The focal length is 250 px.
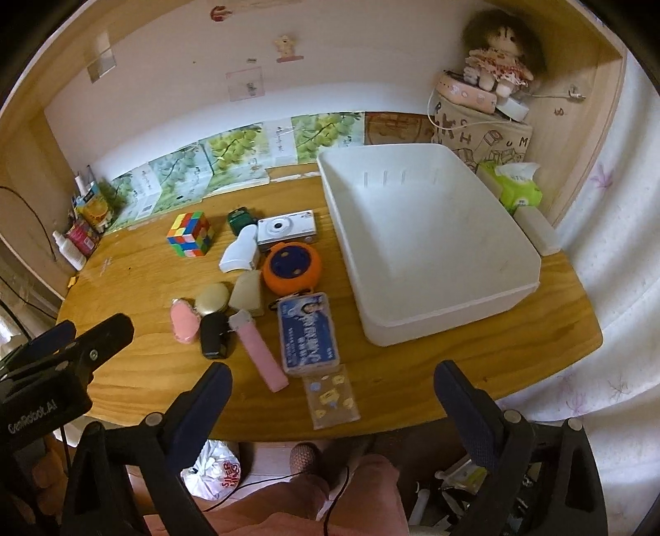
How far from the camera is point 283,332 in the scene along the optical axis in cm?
27.6

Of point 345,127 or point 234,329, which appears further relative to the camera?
point 345,127

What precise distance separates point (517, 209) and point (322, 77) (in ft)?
1.525

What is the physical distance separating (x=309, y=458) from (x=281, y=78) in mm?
1094

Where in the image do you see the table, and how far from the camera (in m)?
(413, 371), 0.278 m

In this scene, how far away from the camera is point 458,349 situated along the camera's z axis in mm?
287

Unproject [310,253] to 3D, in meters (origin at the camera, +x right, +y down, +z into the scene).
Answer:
(-0.031, -0.048, 0.330)

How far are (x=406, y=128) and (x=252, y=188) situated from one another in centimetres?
37.4

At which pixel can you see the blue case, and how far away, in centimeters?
(308,340), 26.9 centimeters

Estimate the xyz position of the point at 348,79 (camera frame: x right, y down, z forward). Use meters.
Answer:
(0.028, -0.419, 0.380)

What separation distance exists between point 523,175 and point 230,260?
56.8 centimetres

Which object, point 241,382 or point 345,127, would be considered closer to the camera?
point 241,382

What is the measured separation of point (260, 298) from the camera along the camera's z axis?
313 mm

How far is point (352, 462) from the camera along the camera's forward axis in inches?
31.62

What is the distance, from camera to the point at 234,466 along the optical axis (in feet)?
2.261

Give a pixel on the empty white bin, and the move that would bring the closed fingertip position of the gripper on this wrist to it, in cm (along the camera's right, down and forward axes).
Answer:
(421, 248), offset (13.1, -10.0, 24.1)

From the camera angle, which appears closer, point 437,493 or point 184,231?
point 184,231

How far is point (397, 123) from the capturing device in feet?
1.563

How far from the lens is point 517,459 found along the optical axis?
0.148ft

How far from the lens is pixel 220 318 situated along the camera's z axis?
11.80 inches
